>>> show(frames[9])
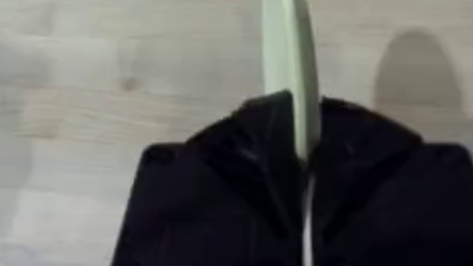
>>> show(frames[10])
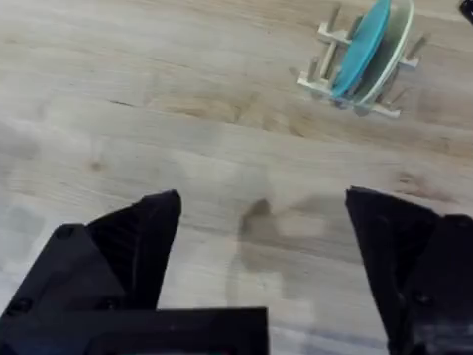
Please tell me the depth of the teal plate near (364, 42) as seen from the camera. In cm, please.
35.0 cm.
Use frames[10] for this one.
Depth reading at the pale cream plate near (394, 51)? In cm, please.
32.5 cm.
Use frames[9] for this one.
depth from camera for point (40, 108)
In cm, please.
54.0 cm.
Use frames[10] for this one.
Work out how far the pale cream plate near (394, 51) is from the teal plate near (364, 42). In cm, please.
3.6 cm.
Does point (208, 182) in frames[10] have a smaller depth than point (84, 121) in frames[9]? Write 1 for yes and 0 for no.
1
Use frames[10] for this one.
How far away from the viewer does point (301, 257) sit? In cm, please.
42.3 cm.
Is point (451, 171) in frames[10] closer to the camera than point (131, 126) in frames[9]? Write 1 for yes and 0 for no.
1
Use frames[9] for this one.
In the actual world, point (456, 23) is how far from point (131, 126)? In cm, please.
28.0 cm.
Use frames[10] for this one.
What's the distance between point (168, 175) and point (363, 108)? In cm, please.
25.2 cm.
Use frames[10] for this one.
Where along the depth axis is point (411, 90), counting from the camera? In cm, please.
43.1 cm.
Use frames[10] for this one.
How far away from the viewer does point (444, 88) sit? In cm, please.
42.7 cm.
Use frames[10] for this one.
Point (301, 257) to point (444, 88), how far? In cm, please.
27.0 cm.
